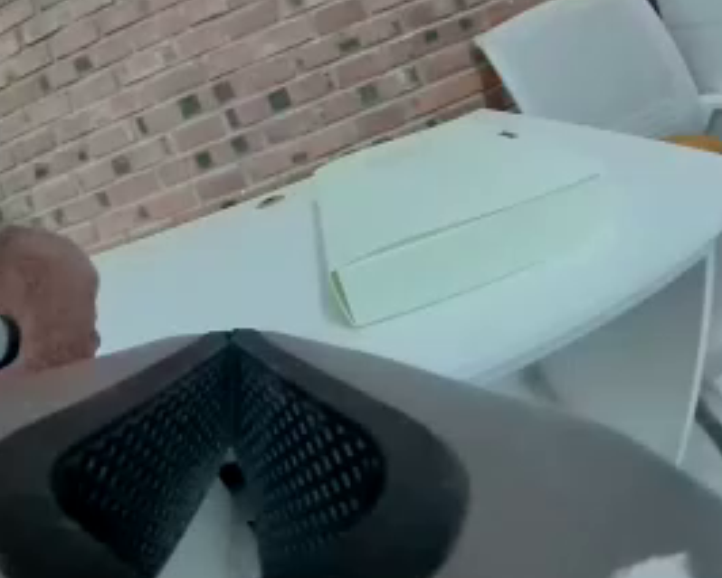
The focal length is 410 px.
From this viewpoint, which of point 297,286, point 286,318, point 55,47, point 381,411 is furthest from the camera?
point 55,47

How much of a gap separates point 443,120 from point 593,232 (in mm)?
591

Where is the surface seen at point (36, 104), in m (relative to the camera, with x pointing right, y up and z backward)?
(-0.684, 0.352, -0.628)

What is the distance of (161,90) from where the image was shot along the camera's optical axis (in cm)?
68.5

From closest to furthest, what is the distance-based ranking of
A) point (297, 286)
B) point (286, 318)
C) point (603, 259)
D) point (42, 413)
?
point (42, 413) → point (603, 259) → point (286, 318) → point (297, 286)

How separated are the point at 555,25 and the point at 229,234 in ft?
2.630

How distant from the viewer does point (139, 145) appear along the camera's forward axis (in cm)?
72.7

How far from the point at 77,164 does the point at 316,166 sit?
52.9 cm

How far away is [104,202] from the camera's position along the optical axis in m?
0.766

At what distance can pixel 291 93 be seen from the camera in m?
0.751

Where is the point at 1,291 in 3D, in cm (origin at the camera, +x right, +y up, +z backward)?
(-16.8, -1.5, -15.6)

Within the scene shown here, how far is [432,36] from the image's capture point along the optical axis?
2.503 feet

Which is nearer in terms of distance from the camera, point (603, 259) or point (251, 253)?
point (603, 259)

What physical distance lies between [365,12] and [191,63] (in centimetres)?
37.8

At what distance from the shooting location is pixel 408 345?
349mm

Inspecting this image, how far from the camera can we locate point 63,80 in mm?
620

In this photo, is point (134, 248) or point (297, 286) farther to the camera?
point (134, 248)

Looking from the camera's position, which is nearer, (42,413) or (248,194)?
(42,413)

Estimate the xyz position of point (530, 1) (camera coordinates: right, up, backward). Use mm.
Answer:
(424, 594, -777)

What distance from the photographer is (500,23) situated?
78.4 centimetres

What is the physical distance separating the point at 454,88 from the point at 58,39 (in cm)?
87.4

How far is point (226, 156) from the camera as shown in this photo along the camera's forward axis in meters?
0.781

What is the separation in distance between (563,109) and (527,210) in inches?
23.72
